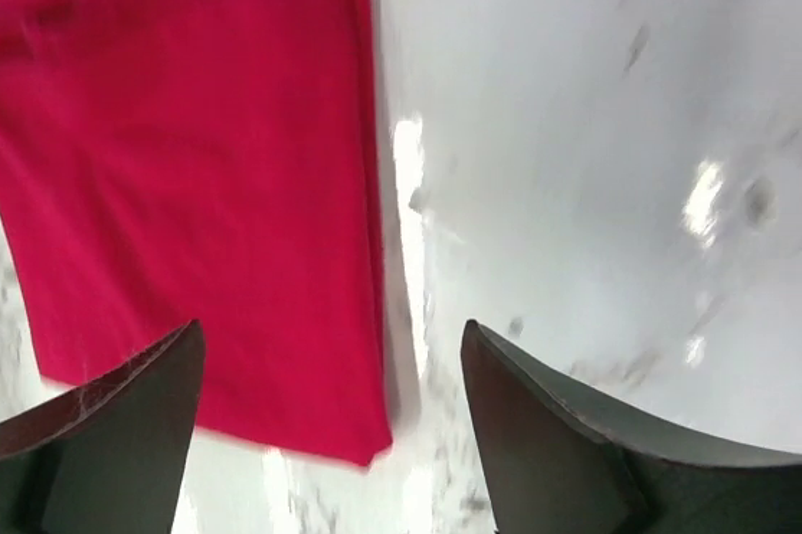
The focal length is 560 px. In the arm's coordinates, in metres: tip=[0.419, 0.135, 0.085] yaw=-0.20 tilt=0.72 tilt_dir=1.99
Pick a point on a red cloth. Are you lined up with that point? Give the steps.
Red cloth: pixel (163, 75)
Where the gripper would land if lowered straight down: (419, 265)
Offset right in the picture ≈ -0.102 m
Offset up in the picture ≈ 0.069 m
Picture right, in the arm's axes = (cos(yaw), sin(yaw)) = (cos(-0.20), sin(-0.20)) = (0.980, -0.199)
Picture up, in the arm's axes = (-sin(yaw), cos(yaw)) = (0.199, 0.980)
Move = offset right × picture right + offset up × picture up = -0.102 × (0.980, -0.199) + 0.069 × (0.199, 0.980) = (-0.086, 0.088) m
Target = tip + move = (0.419, 0.135) + (-0.086, 0.088) = (0.333, 0.223) m
Distance to move = √((-0.086)² + 0.088²) = 0.123 m
Lined up (within 0.02 m)? 0.123 ≥ 0.02, so no
